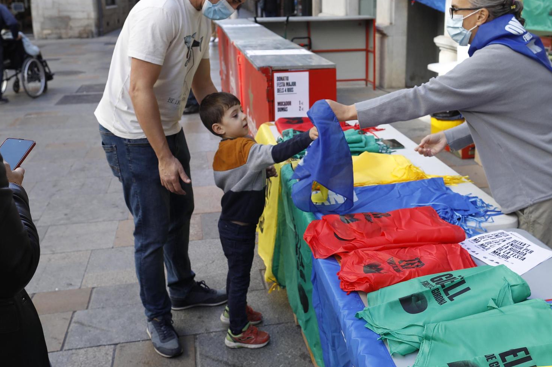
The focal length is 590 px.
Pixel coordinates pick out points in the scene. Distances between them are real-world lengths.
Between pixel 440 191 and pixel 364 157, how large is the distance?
0.53 metres

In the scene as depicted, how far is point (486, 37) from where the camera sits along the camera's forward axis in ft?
7.97

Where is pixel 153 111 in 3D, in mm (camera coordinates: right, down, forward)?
(-574, -338, 2723)

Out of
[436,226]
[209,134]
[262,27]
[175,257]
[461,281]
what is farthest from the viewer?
[262,27]

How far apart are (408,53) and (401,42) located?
31 cm

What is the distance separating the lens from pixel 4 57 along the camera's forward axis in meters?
10.5

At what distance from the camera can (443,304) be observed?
6.08 feet

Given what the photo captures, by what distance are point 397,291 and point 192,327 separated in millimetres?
1931

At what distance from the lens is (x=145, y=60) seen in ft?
8.69

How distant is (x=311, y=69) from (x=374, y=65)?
265 inches

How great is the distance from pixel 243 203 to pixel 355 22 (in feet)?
29.9

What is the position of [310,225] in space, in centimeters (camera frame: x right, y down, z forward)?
(15, 18, 253)

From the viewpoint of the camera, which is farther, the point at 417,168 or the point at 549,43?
the point at 549,43

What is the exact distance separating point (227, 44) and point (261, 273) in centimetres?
673

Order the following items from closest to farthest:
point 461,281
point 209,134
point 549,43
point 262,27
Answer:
point 461,281, point 549,43, point 209,134, point 262,27

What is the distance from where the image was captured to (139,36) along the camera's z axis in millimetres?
2666

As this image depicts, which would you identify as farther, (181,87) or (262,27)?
(262,27)

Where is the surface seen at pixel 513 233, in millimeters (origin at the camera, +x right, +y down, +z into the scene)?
(995, 209, 2482)

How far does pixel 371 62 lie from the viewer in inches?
458

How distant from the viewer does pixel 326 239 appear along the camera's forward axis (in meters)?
2.39

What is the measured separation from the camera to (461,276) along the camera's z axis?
196 centimetres

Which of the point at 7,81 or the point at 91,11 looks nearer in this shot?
the point at 7,81

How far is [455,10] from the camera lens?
2.61 metres
